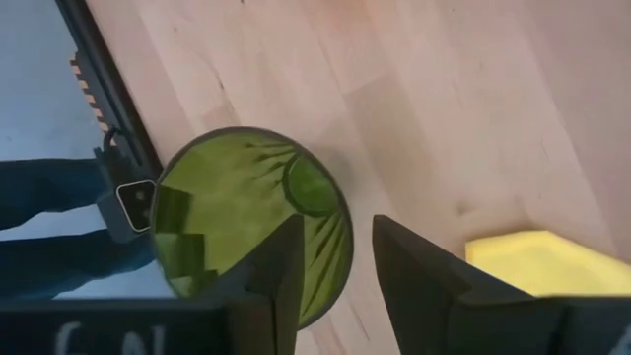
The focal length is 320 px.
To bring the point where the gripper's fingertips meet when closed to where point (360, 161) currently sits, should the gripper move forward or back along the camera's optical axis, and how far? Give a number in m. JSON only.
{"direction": "forward", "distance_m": 0.157}

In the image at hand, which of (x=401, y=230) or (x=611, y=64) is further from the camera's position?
(x=611, y=64)

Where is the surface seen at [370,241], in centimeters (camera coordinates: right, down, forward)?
(4.7, 5.4, 27.3)

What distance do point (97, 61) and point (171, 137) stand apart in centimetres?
10.2

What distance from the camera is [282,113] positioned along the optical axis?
0.903 feet

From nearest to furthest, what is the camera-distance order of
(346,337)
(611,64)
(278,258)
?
1. (278,258)
2. (611,64)
3. (346,337)

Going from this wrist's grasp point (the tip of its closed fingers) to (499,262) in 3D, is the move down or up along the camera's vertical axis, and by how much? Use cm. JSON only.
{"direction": "down", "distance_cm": 4.5}

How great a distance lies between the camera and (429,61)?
245 mm

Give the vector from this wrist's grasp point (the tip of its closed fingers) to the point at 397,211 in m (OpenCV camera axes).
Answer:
(0.058, 0.009, 0.155)

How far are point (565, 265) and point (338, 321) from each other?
18.2 cm

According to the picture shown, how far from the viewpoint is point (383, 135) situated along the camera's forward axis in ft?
0.852

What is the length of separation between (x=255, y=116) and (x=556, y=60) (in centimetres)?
23.3

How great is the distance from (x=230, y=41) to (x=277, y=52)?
0.146 feet

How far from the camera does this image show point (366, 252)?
0.275m

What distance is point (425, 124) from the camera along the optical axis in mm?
252

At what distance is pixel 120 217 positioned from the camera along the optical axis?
0.261 metres

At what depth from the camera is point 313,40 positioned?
26.2 cm

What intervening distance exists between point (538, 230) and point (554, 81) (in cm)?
11.1

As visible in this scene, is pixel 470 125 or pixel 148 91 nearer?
pixel 470 125

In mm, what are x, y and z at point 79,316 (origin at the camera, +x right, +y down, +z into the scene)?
(-25, 15, 33)

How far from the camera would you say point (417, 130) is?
25.3 centimetres

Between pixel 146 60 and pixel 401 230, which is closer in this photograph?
pixel 401 230

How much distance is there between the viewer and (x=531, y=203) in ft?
0.792

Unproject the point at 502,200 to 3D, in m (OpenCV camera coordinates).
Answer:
(0.145, 0.018, 0.246)

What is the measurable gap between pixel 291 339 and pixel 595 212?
0.262 metres

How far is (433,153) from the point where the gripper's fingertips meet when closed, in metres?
0.170

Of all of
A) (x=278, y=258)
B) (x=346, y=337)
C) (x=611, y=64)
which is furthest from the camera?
(x=346, y=337)
